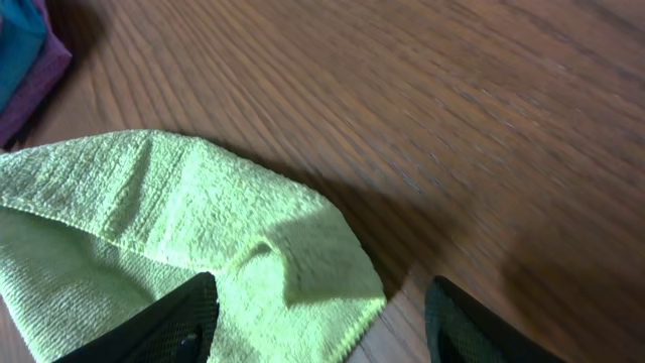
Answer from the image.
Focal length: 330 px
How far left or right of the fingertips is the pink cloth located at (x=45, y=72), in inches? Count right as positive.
-9.5
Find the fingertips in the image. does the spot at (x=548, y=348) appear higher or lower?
lower
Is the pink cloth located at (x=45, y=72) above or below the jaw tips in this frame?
above
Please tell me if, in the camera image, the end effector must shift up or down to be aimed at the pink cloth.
up
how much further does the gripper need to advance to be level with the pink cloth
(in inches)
8.8
